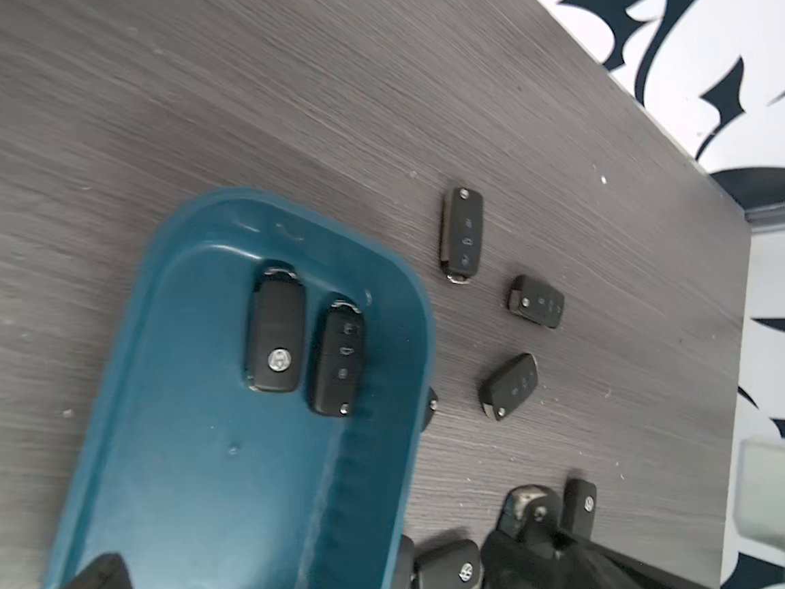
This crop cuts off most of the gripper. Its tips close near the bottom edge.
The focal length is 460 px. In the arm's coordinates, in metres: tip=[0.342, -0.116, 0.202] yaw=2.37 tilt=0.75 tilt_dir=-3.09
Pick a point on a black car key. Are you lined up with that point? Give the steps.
Black car key: pixel (274, 341)
Spot straight below the gripper: (161, 442)
Offset right in the picture ≈ 0.059 m
Offset up in the picture ≈ 0.051 m
Picture right, in the arm's axes = (cos(yaw), sin(yaw)) = (cos(2.37), sin(2.37)) = (-0.717, 0.697)
Picture up, in the arm's axes = (-sin(yaw), cos(yaw)) = (-0.697, -0.717)
Move = offset right × picture right + offset up × picture up = 0.059 × (-0.717, 0.697) + 0.051 × (-0.697, -0.717) = (-0.078, 0.005) m
New position = tip + move = (0.342, -0.116) + (-0.078, 0.005) = (0.264, -0.111) m
Length of the move = √((-0.078)² + 0.005²) = 0.078 m
Lined up (within 0.02 m)? 0.078 ≥ 0.02, so no
